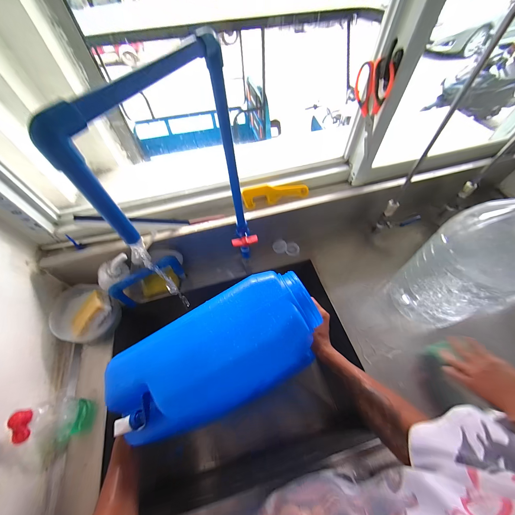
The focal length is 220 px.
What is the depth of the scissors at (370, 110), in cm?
53.7
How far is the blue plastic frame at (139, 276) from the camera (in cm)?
62.2
